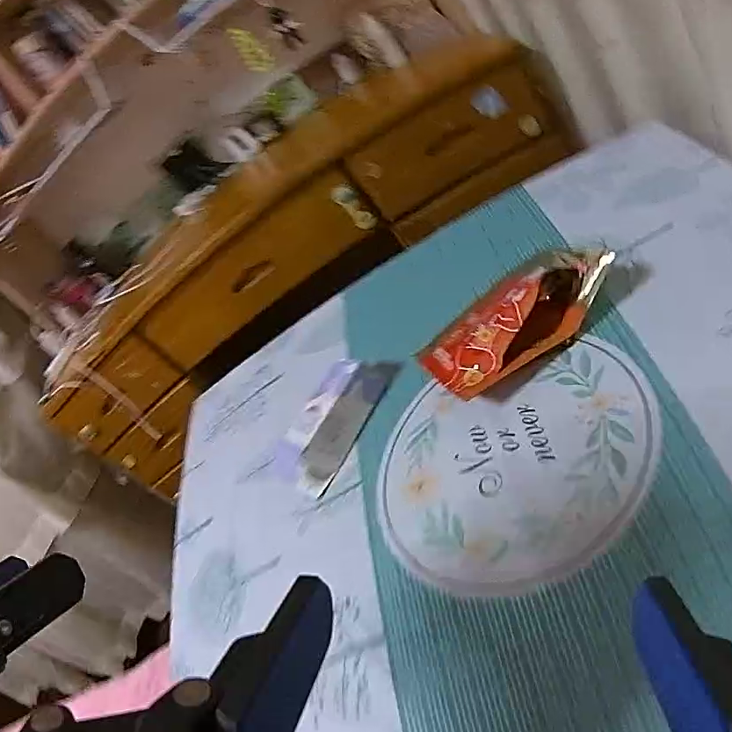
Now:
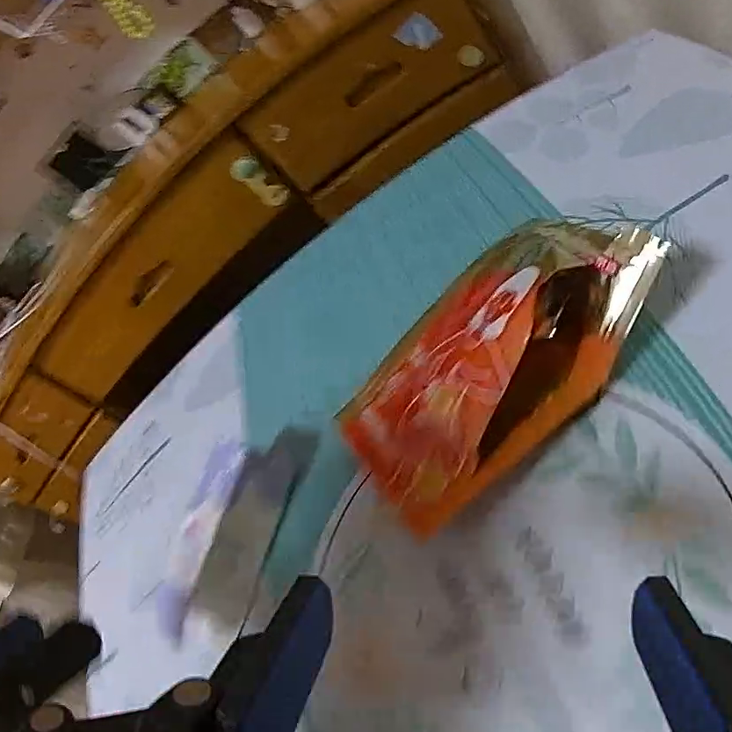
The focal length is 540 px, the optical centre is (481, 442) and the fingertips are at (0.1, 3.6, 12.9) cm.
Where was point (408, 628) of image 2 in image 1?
[449, 460]
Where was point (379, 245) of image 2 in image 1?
[451, 258]
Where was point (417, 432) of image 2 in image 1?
[469, 351]
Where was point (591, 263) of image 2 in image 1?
[574, 266]
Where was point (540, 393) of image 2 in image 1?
[540, 337]
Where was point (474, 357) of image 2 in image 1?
[504, 311]
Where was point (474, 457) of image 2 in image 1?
[500, 362]
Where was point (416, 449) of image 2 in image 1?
[466, 361]
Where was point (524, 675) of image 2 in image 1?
[516, 481]
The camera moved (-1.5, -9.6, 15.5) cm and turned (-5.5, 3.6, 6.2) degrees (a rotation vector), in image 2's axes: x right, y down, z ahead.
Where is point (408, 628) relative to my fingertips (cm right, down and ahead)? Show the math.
In image 1: (449, 460)
Lens distortion: small
Without the rotation = (449, 460) rotated by (5.5, -3.6, -6.2) degrees = (414, 413)
Shift in y = 413 - 628 = -215 px
Pixels from centre = 413 - 442 = -29 px
Depth = (focal length × move down - pixels from centre × move ahead) / shift = (540 × (-9.6) - (-29) × 15.5) / (-215) = (-5184 - (-449.5)) / (-215) = -4734.5 / (-215) = 22.0 cm
Right of the camera ≈ -3.1 cm
Down from the camera ≈ 8.0 cm
From the fingertips = (right, down, depth) - fingertips = (-3.1, 8.0, 22.0) - (0.1, 3.6, 12.9) = (-3.2, 4.4, 9.1) cm
Between the fingers? no
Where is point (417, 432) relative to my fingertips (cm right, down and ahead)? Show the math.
In image 1: (469, 351)
Lens distortion: small
Without the rotation = (469, 351) rotated by (5.5, -3.6, -6.2) degrees = (422, 300)
Shift in y = 300 - 432 = -132 px
Pixels from centre = 300 - 442 = -142 px
Depth = (focal length × move down - pixels from centre × move ahead) / shift = (540 × (-9.6) - (-142) × 15.5) / (-132) = (-5184 - (-2201)) / (-132) = -2983 / (-132) = 22.6 cm
Right of the camera = (x - centre x) × depth / focal length = (417 - 481) × 22.6 / 540 = -2.7 cm
Down from the camera = (y - centre y) × depth / focal length = (432 - 442) × 22.6 / 540 = -0.4 cm
From the fingertips = (right, down, depth) - fingertips = (-2.7, -0.4, 22.6) - (0.1, 3.6, 12.9) = (-2.8, -4.0, 9.7) cm
Between the fingers? no
